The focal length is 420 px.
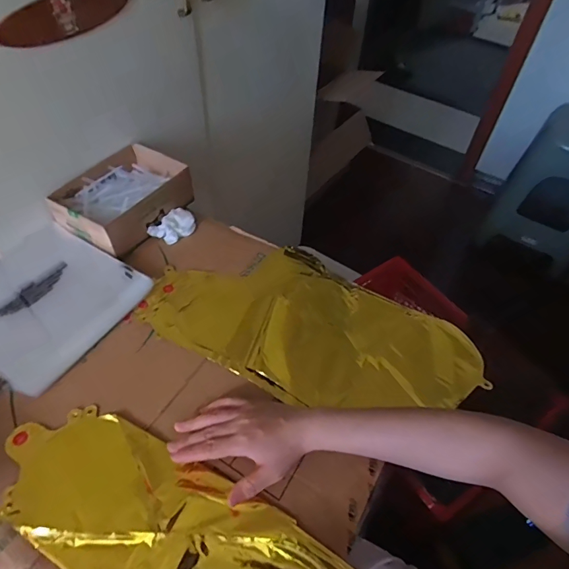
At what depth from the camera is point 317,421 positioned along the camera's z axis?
0.450 metres

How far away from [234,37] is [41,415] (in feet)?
3.639

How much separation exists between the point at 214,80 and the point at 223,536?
1.243 m

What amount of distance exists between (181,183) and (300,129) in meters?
0.729

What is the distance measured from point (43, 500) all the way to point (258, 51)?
3.875 ft

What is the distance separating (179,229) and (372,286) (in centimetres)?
63.7

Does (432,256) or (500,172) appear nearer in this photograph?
(432,256)

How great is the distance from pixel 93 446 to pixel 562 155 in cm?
194.9

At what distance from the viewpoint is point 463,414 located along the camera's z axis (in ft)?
1.415

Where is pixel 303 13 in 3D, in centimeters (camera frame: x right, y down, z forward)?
(4.8, -69.8, 108.5)

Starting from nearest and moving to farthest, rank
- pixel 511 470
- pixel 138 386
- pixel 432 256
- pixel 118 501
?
pixel 511 470, pixel 118 501, pixel 138 386, pixel 432 256

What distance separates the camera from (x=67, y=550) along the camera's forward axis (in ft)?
1.304

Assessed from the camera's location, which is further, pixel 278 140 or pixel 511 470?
pixel 278 140

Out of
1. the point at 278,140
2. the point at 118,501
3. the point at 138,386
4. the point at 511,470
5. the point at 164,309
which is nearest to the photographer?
the point at 511,470

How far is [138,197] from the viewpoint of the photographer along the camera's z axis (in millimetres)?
648

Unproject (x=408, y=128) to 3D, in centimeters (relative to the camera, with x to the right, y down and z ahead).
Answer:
(74.6, -94.2, 254.1)

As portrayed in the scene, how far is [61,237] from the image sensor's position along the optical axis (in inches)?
25.95

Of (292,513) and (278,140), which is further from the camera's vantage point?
(278,140)

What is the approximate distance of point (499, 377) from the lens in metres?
1.044

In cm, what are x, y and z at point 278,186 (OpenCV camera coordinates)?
(-2.1, -33.3, 143.1)

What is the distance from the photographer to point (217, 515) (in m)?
0.426

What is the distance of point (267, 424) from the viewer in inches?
17.65

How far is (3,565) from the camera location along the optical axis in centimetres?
39.1
